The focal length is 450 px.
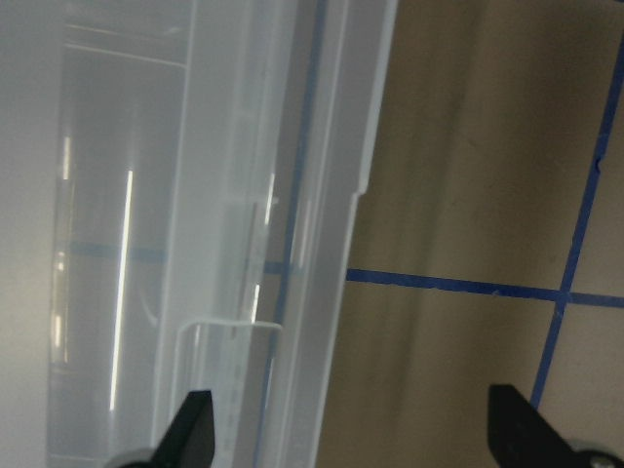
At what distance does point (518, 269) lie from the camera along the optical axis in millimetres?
371

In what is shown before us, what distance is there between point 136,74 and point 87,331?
0.589 feet

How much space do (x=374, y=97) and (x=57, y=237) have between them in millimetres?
240

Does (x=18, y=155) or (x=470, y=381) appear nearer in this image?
(x=18, y=155)

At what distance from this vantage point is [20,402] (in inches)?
12.66

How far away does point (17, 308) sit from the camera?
30.9 cm

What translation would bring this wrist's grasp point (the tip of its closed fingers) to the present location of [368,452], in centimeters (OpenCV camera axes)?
(3.5, 13.0, 22.9)

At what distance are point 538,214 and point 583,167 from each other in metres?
0.05

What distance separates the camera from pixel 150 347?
0.33 metres

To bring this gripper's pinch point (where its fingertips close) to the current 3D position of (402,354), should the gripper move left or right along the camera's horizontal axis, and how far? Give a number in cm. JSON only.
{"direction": "right", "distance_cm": 6.1}

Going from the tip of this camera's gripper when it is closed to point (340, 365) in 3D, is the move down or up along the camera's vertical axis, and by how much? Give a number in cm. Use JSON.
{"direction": "down", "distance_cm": 4.9}

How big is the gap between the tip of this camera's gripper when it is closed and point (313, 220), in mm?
194

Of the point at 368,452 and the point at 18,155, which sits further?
the point at 368,452

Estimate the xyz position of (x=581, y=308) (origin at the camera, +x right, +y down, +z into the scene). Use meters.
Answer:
(0.228, 0.064, 0.386)

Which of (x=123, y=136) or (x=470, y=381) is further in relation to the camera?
(x=470, y=381)

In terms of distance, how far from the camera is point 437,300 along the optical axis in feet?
1.21

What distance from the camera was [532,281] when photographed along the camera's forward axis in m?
0.38

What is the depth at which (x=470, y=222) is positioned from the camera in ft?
1.17

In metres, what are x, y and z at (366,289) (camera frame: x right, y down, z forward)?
(0.041, 0.043, 0.358)

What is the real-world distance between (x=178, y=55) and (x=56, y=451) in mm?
299

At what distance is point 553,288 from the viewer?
379 mm

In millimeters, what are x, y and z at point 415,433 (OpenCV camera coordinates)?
(88, 172, 391)

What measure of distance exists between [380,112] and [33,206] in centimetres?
24.5

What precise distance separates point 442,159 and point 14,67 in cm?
29.4

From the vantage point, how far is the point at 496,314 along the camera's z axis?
1.238 feet
